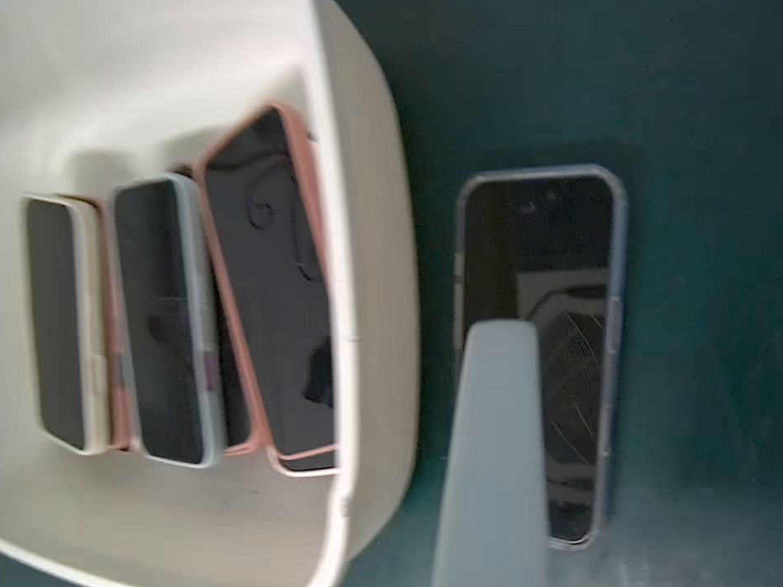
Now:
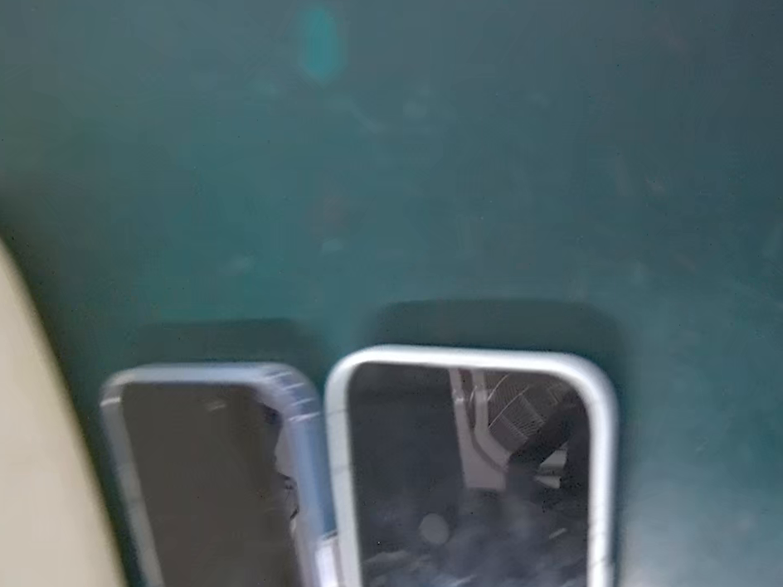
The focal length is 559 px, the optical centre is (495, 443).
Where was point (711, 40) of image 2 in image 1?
out of view
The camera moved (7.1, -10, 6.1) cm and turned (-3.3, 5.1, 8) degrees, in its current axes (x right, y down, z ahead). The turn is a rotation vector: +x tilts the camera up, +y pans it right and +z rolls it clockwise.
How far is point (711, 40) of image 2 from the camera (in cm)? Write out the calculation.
Same point in image 1: out of view, so can't triangulate
Estimated depth: about 11.3 cm
